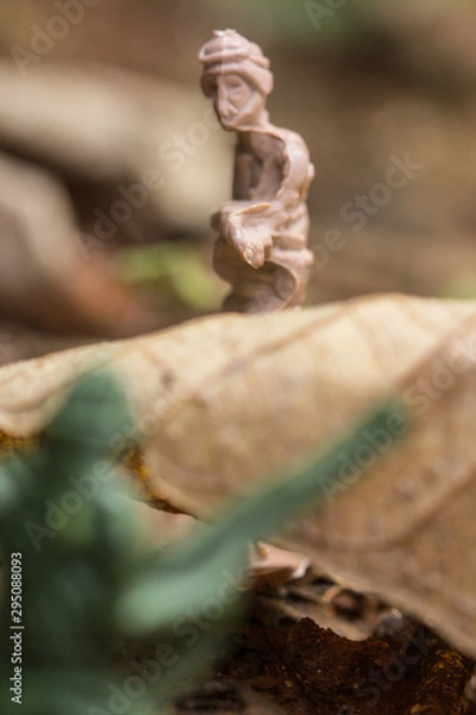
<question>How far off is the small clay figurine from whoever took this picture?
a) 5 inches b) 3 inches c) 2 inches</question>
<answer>a</answer>
